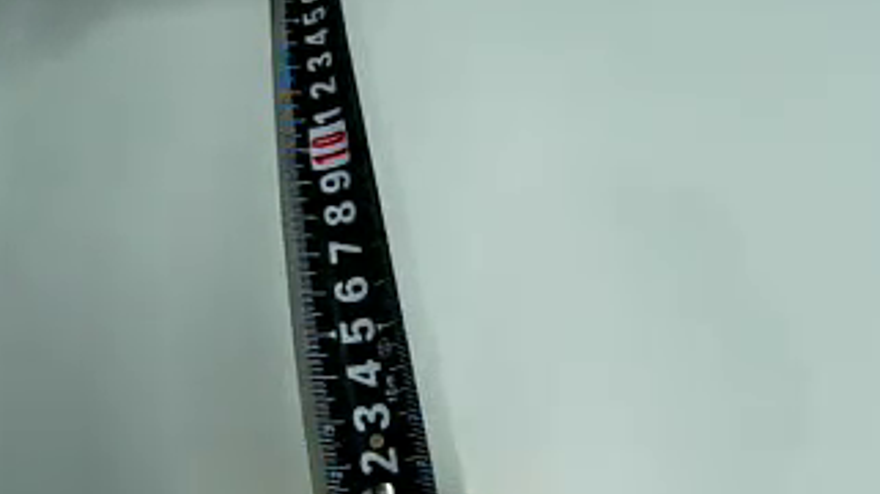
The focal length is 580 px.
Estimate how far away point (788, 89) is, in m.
0.180
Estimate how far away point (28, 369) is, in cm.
14.0
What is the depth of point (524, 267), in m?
0.153
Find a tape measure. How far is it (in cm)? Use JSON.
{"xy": [349, 336], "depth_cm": 12.5}
